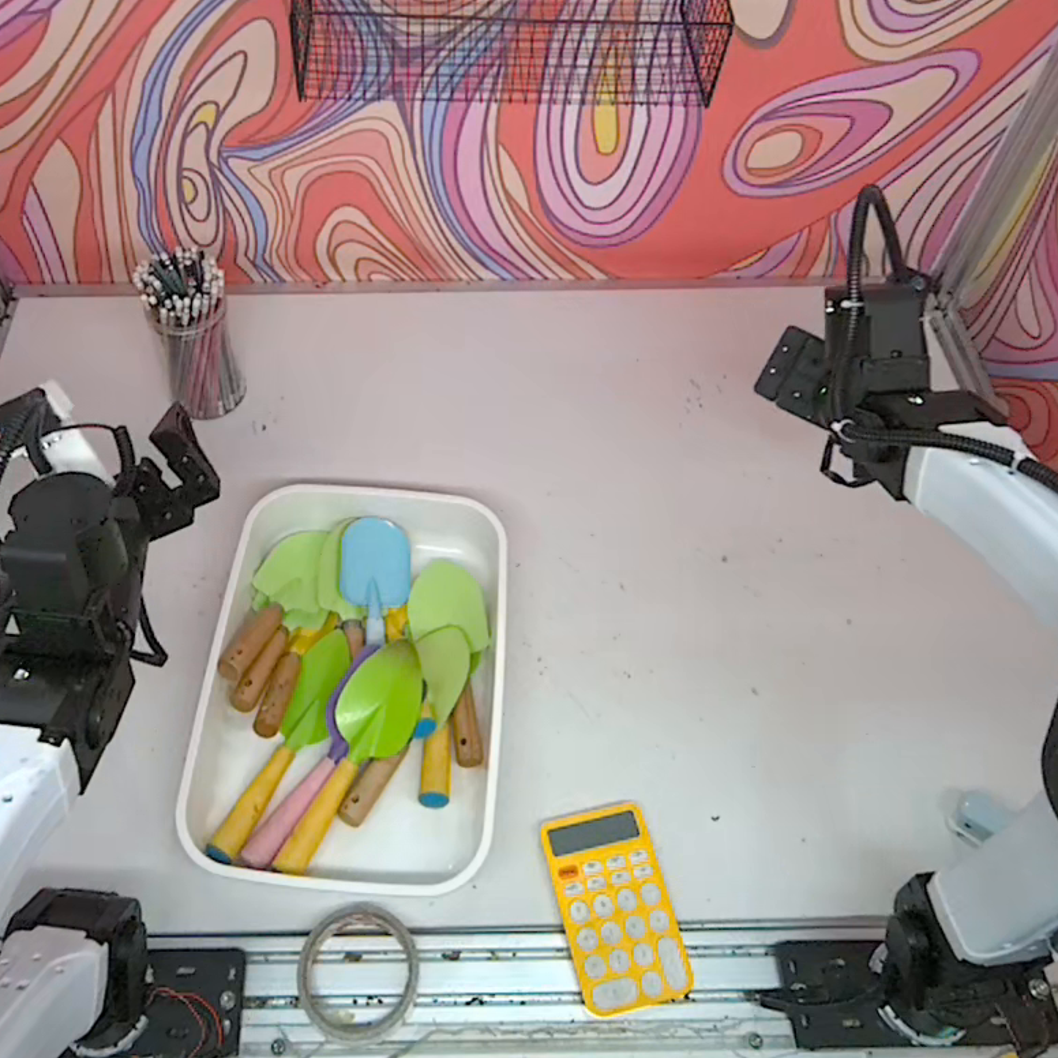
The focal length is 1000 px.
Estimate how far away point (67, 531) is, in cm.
57.5
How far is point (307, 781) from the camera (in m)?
0.836
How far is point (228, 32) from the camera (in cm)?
101.0
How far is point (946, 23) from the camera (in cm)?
101.0
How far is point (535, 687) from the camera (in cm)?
91.2
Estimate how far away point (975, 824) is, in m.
0.807
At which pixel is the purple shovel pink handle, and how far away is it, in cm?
(266, 844), 80.0 cm
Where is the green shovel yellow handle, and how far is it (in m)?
(376, 709), 0.850 m
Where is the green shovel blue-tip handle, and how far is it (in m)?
(445, 667), 0.900 m
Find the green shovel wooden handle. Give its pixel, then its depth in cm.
(299, 582), 94.7 cm
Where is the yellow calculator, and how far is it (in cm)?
(626, 946), 76.9 cm
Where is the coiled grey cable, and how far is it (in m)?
(311, 933), 0.765 m
